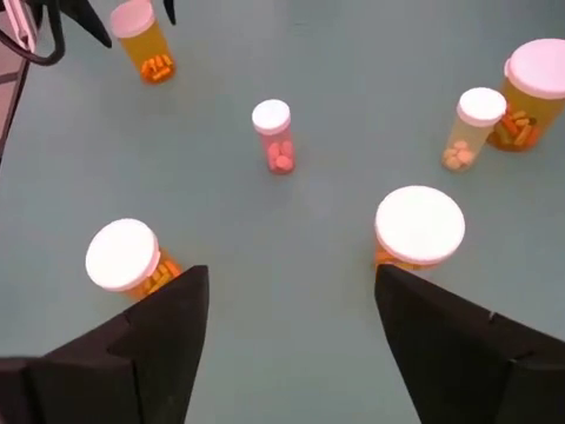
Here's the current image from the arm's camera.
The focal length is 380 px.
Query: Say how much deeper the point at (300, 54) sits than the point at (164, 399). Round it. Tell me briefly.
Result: Close to 0.30 meters.
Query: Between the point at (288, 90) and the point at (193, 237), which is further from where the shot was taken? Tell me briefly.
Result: Looks like the point at (288, 90).
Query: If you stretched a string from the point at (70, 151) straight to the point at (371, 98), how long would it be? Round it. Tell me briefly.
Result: Around 0.28 meters, point to point.
